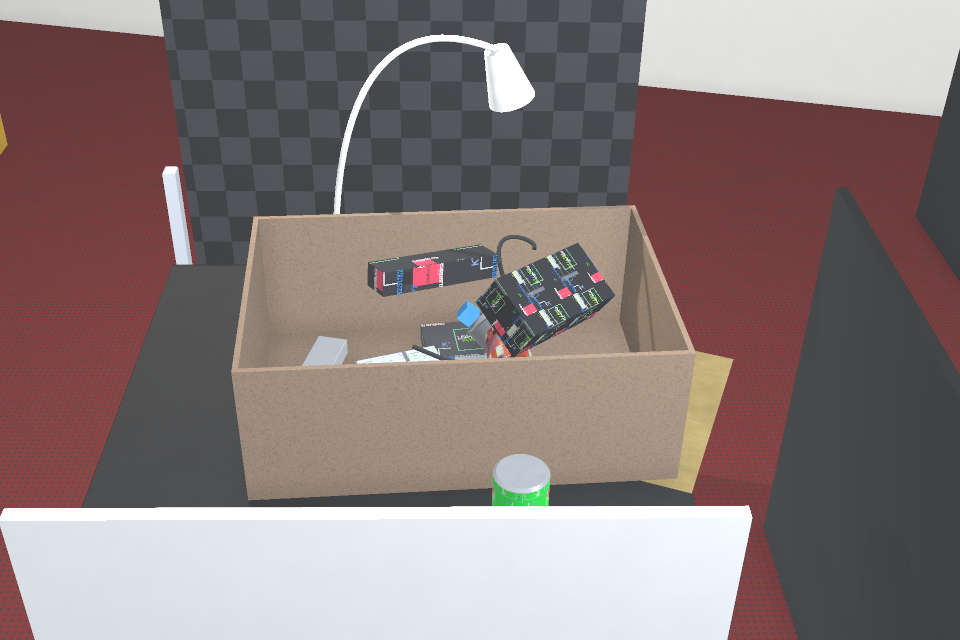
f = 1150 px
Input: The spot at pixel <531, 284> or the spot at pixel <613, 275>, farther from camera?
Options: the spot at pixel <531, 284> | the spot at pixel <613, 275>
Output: the spot at pixel <613, 275>
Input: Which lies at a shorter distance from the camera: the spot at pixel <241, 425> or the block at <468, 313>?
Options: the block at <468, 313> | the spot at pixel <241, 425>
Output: the spot at pixel <241, 425>
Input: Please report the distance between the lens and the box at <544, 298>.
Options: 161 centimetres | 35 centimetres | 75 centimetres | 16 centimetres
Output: 161 centimetres
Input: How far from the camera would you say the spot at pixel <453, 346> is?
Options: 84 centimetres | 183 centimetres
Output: 183 centimetres
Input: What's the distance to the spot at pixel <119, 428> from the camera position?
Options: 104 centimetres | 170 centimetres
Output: 170 centimetres
